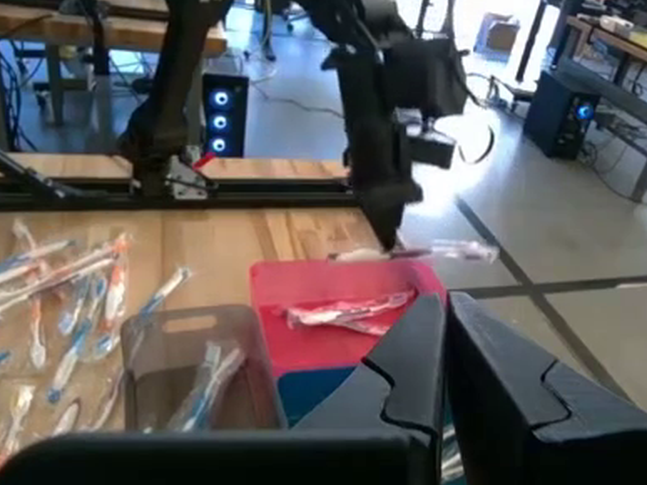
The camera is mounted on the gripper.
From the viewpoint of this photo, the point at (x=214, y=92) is 2.49 m away.
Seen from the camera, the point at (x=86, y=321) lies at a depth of 0.69 m.
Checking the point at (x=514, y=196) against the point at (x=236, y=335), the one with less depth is the point at (x=236, y=335).
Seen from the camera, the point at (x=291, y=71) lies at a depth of 4.05 m.
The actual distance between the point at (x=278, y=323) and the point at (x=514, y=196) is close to 2.50 m.
